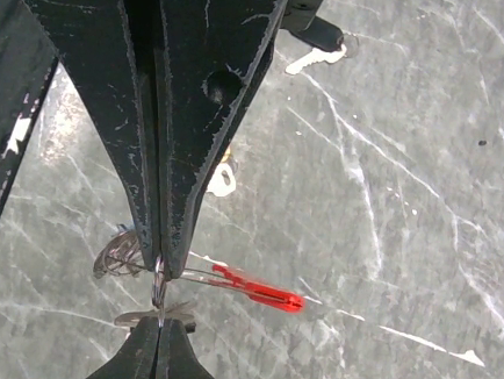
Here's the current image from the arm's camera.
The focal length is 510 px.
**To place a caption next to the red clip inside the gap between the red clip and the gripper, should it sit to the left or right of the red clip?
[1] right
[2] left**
[2] left

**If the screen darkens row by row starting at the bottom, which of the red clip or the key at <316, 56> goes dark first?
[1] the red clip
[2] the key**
[1] the red clip

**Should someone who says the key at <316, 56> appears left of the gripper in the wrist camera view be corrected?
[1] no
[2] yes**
[2] yes

